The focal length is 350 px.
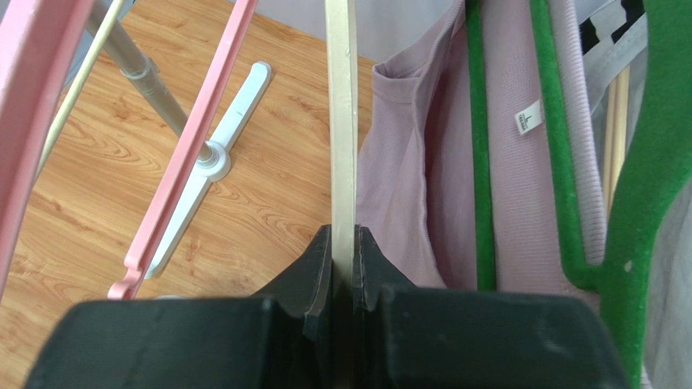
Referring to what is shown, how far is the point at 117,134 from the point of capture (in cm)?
54.8

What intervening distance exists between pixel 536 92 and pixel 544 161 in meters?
0.03

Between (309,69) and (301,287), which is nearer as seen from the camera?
(301,287)

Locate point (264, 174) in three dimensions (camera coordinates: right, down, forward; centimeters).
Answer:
(-12.1, -3.0, 54.4)

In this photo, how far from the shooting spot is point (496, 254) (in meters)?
0.17

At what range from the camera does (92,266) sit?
0.49 m

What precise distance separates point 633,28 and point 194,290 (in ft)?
1.70

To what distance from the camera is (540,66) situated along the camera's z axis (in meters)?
0.14

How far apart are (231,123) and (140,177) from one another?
16.1 cm

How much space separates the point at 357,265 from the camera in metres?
0.10

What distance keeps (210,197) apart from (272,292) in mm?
484

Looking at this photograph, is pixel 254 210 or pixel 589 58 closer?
pixel 589 58

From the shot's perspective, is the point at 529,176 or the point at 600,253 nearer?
the point at 600,253

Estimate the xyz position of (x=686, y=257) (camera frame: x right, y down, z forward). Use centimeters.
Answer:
(15.7, 2.9, 15.8)

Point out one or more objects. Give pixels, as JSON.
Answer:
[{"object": "cream hanger", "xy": [341, 122]}, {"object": "green hanger", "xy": [658, 122]}]

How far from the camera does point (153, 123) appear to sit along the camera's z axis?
557 mm

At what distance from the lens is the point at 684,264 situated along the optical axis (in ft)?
0.52

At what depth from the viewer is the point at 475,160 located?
19.0 cm
